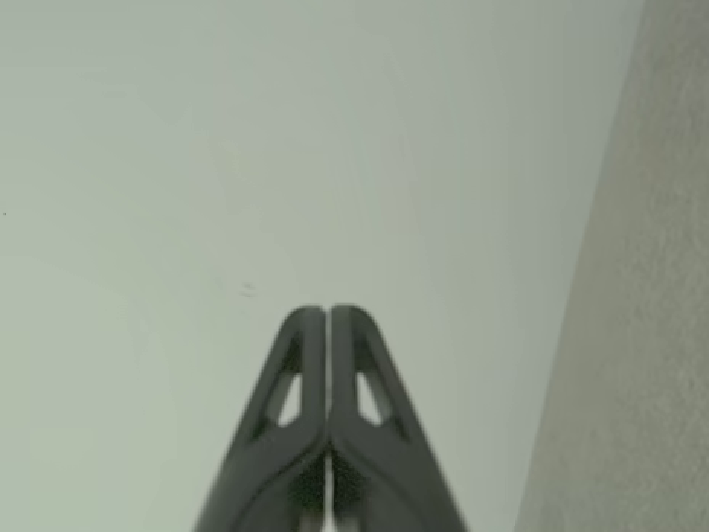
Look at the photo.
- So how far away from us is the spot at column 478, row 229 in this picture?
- The spot at column 478, row 229 sits about 68.0 cm away.
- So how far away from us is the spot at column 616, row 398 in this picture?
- The spot at column 616, row 398 sits about 35.8 cm away.
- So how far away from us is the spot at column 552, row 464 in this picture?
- The spot at column 552, row 464 sits about 47.1 cm away.
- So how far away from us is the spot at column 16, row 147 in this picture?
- The spot at column 16, row 147 sits about 62.9 cm away.
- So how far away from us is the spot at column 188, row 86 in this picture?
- The spot at column 188, row 86 sits about 60.1 cm away.
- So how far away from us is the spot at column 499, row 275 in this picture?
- The spot at column 499, row 275 sits about 70.7 cm away.
